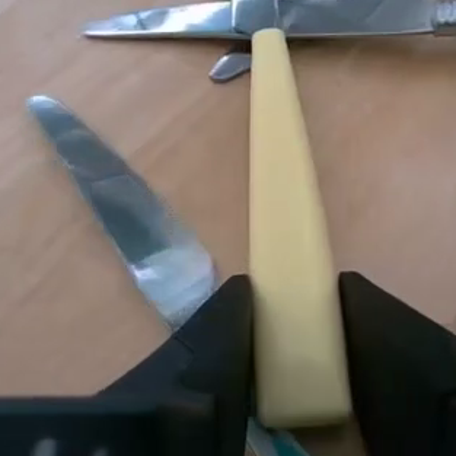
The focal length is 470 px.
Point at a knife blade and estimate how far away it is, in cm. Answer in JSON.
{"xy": [166, 258], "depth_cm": 10.4}
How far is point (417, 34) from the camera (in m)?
0.123
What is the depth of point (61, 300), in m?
0.109
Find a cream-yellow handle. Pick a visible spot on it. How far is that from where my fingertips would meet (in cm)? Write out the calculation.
Where the fingertips would meet: pixel (290, 300), depth ≈ 11.0 cm
Cream-yellow handle: pixel (303, 386), depth ≈ 8.3 cm
Ahead = object depth - fingertip depth = 8.3 - 11.0 = -2.7 cm
Right of the fingertips ≈ 0.0 cm
Down from the fingertips ≈ 1.1 cm
Straight-line distance = sqrt(ahead^2 + right^2 + down^2) = sqrt((-2.7)^2 + 0.0^2 + 1.1^2) = 2.9 cm
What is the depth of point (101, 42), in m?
0.148
